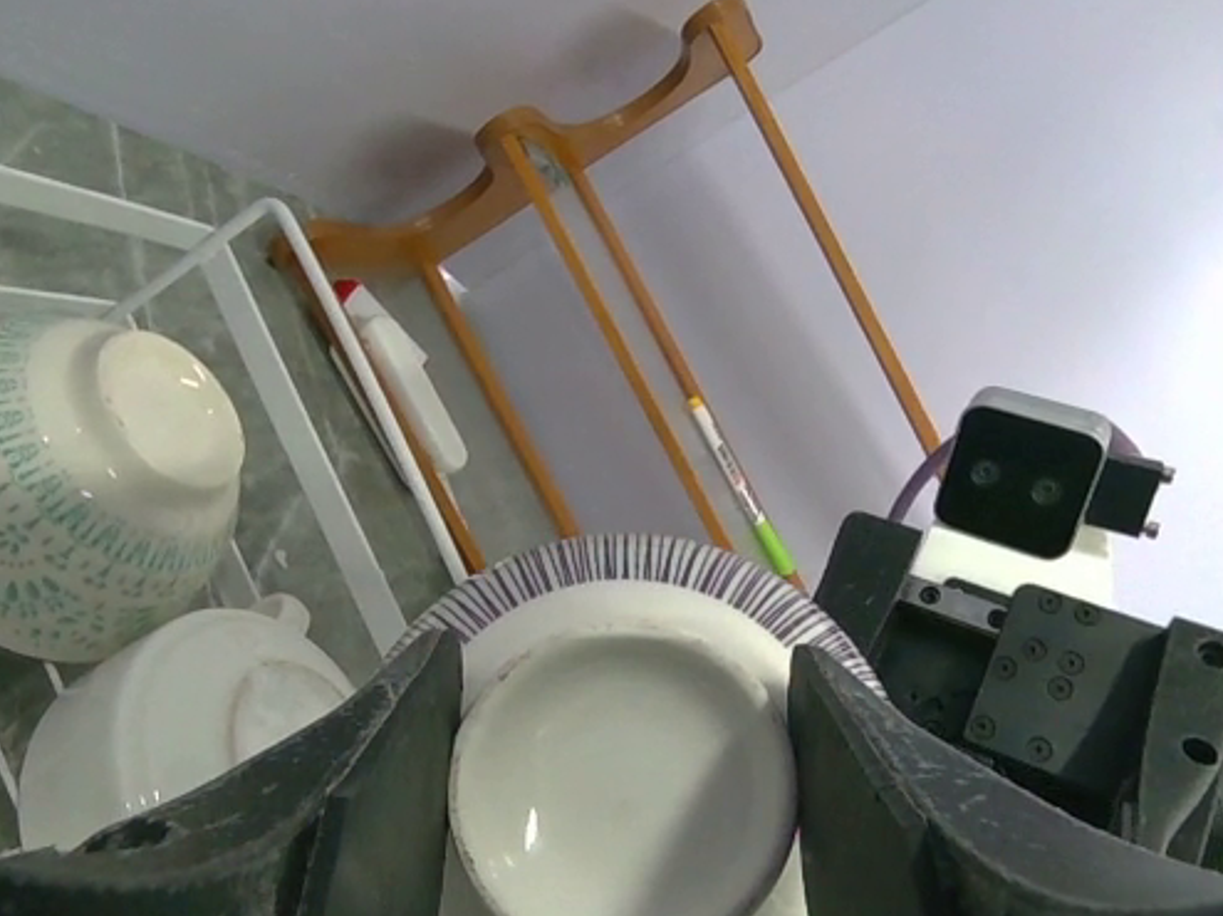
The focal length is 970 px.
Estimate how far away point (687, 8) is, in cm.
63.6
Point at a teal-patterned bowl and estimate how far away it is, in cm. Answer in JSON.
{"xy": [45, 461], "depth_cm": 25.8}
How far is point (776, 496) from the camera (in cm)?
78.0
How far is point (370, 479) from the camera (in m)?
0.572
